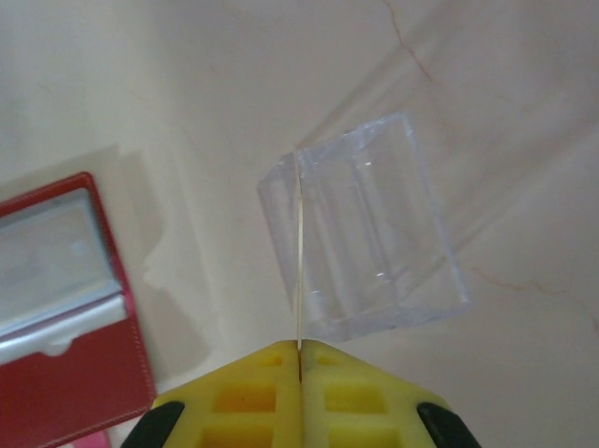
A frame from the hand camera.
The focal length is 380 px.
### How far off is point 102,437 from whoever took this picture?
Maybe 22.7 cm.

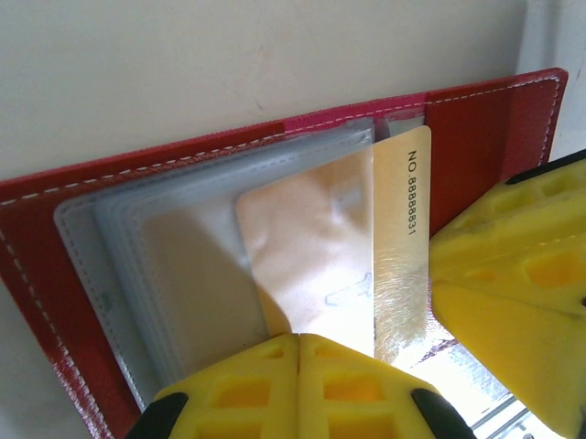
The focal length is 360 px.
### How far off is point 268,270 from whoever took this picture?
Maybe 8.0 cm.

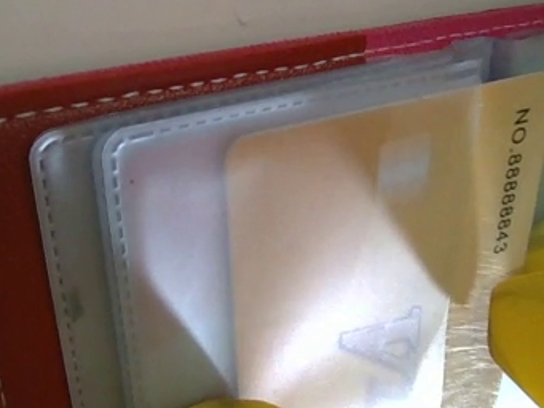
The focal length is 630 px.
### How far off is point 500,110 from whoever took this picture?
Maybe 9.8 cm.

